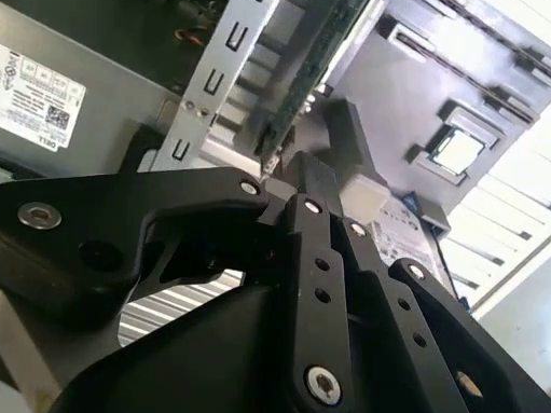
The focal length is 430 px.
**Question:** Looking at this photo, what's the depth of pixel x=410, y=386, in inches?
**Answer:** The depth is 2.8 inches.

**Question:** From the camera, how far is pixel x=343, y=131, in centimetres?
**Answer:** 32.0 centimetres.

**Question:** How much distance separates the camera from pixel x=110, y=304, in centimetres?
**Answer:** 7.0 centimetres or so.

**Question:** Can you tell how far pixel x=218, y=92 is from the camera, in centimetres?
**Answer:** It's about 18.4 centimetres away.

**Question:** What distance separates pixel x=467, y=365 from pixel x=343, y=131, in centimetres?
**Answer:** It's about 24.4 centimetres.

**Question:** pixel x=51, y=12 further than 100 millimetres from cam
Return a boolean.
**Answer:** True

